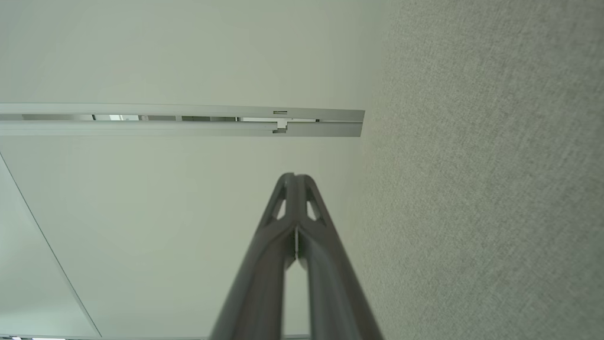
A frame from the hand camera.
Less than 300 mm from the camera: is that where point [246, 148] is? No
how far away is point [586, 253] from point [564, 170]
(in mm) 37 mm
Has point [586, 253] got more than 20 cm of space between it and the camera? No
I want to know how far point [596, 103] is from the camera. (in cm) 12.1 cm
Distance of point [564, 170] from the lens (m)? 0.137 m
